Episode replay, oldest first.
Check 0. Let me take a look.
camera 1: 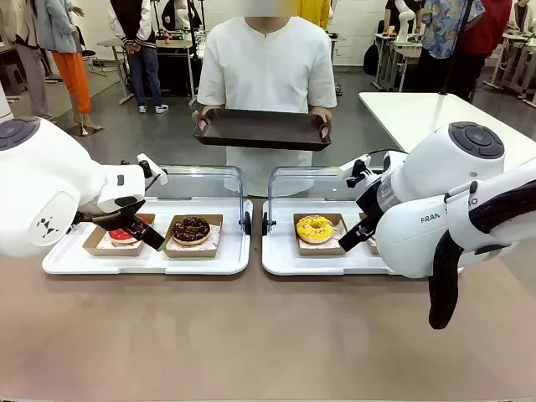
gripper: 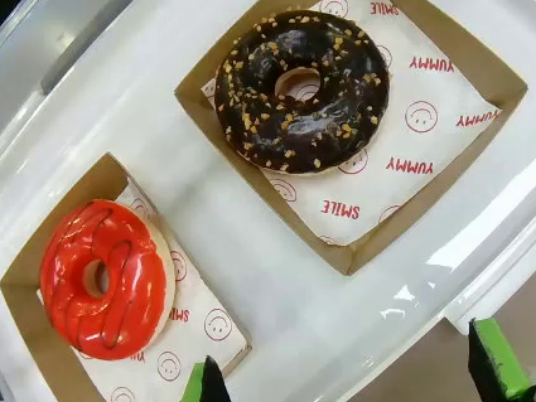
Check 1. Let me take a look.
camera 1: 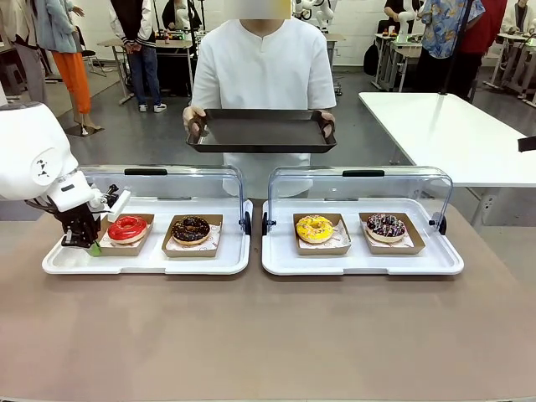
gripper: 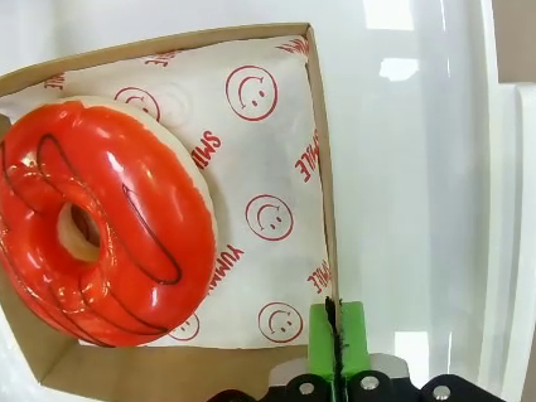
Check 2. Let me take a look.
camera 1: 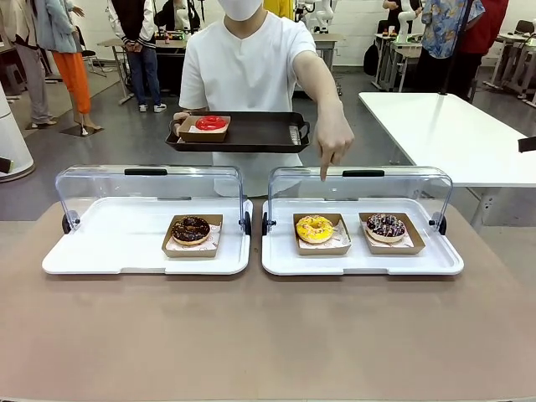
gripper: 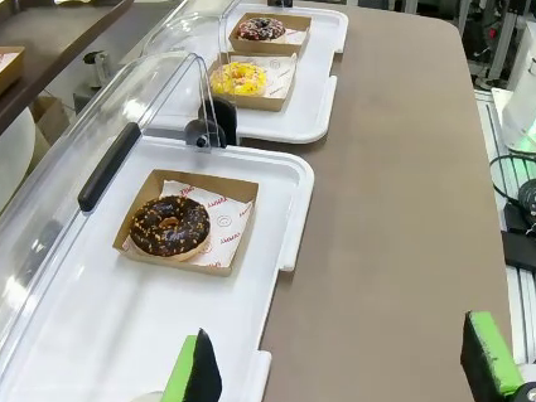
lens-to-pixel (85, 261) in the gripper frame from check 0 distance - 0.255m.
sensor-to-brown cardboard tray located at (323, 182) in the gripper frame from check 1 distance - 0.143m.
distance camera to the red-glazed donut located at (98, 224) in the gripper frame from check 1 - 0.138m.
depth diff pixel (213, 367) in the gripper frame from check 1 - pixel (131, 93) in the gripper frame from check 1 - 0.025m.
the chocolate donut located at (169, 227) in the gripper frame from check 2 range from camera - 0.516m.
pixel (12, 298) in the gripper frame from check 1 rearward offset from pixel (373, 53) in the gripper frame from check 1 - 0.030m.
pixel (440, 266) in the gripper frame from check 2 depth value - 0.509m.
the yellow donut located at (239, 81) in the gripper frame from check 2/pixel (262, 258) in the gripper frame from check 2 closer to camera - Pixel (262, 258) in the gripper frame from check 2.
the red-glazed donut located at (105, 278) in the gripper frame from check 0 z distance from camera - 0.258m.
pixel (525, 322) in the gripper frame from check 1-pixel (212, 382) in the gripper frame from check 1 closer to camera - Pixel (525, 322) in the gripper frame from check 1.
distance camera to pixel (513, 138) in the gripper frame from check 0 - 0.216m.
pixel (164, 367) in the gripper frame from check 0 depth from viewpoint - 0.259m.
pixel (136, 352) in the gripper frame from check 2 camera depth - 0.436m.
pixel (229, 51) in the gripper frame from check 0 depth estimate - 0.250m.
